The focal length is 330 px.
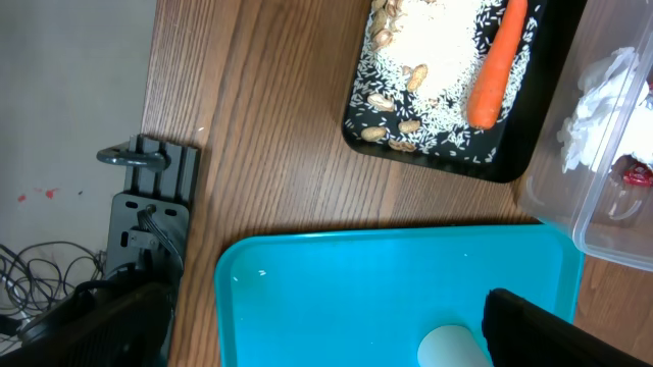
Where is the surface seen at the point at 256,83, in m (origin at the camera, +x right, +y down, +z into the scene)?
(-0.068, -0.097, 0.315)

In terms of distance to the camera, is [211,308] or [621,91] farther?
[211,308]

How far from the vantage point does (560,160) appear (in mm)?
325

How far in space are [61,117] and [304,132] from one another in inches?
43.59

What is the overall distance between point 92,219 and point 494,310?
4.421 ft

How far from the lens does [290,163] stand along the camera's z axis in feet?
1.10

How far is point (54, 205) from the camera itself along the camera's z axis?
1.11m

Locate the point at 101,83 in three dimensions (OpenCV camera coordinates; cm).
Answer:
(-71.3, -32.0, 103.3)

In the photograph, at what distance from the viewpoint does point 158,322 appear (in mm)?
90

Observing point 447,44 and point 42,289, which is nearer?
point 447,44

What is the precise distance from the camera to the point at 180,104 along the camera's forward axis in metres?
0.31

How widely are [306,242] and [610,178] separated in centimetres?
35.0

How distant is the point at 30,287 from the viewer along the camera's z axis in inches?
45.45

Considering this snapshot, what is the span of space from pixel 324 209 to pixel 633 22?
362mm

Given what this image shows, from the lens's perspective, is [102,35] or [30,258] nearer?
[102,35]

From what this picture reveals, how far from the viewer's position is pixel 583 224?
275 mm

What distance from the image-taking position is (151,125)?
1.030ft

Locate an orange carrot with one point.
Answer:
(497, 65)
